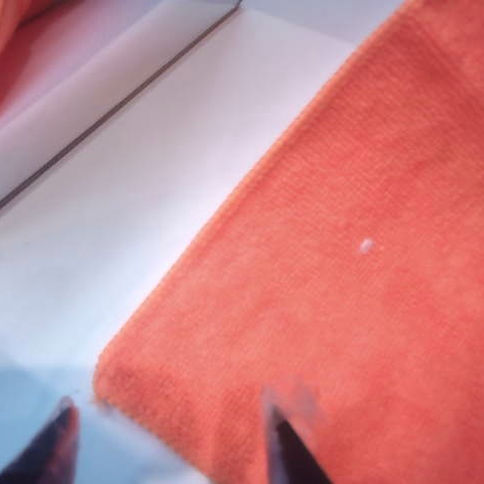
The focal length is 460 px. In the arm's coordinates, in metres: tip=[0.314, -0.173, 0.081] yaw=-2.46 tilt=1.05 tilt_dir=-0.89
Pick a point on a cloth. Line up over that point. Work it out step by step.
Cloth: at (360, 271)
Going straight down, the gripper lands at: (179, 454)
Error right in the picture ≈ 0.061 m
Error up in the picture ≈ 0.060 m
Picture right, in the arm's axes = (cos(yaw), sin(yaw)) = (cos(-2.46), sin(-2.46)) = (-0.777, -0.630)
Picture up, in the arm's axes = (-sin(yaw), cos(yaw)) = (0.630, -0.777)
Move = error right * picture right + error up * picture up = 0.061 * (-0.777, -0.630) + 0.060 * (0.630, -0.777) = (-0.010, -0.085) m
New position = tip + move = (0.314, -0.173) + (-0.010, -0.085) = (0.304, -0.258) m
Distance to move = sqrt((-0.010)^2 + (-0.085)^2) = 0.086 m
Lined up before moving (within 0.02 m)? 0.086 >= 0.02, so no
